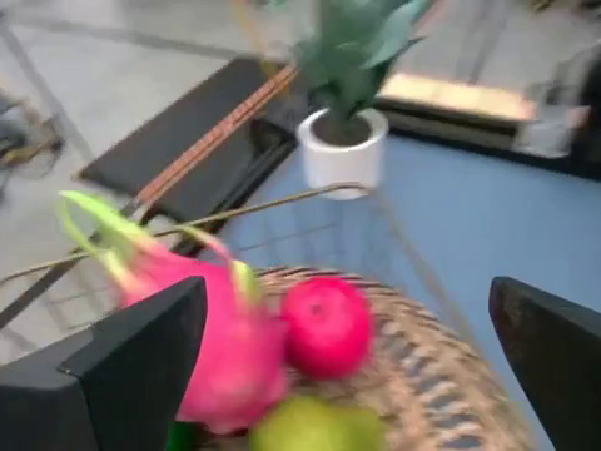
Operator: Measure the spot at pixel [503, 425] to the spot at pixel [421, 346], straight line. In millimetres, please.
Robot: ~83 millimetres
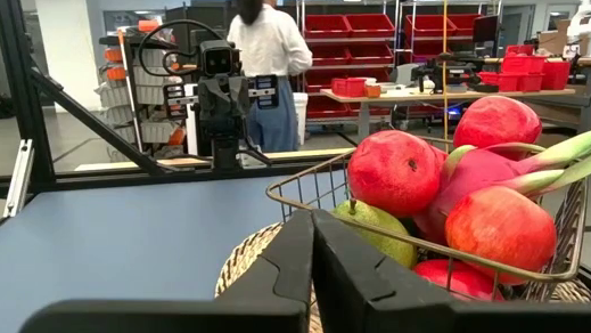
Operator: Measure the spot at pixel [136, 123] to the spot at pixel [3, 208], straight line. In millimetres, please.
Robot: ~2006 millimetres
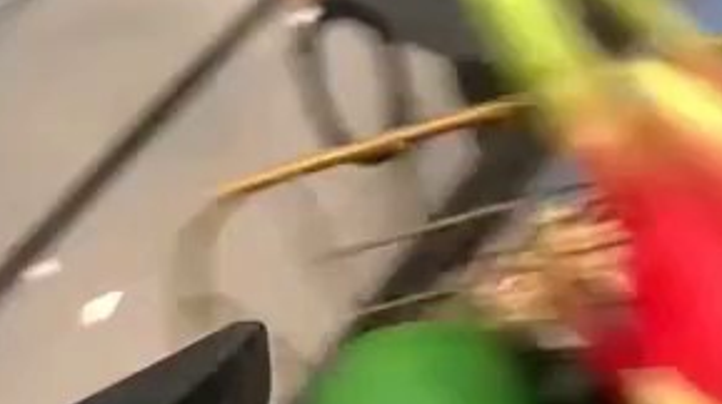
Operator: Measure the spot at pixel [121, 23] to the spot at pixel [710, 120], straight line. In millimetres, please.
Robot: ~1882 millimetres
